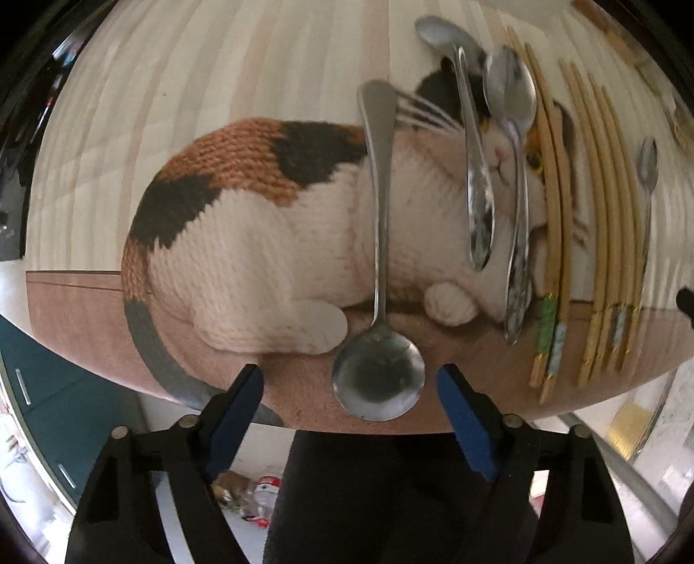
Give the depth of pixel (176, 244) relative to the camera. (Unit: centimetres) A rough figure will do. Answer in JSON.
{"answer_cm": 11}

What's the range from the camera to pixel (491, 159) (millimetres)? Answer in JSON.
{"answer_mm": 97}

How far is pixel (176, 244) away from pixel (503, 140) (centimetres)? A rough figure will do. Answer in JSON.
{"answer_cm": 16}

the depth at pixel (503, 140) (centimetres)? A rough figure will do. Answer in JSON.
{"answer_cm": 9}

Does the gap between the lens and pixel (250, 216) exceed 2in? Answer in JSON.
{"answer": true}

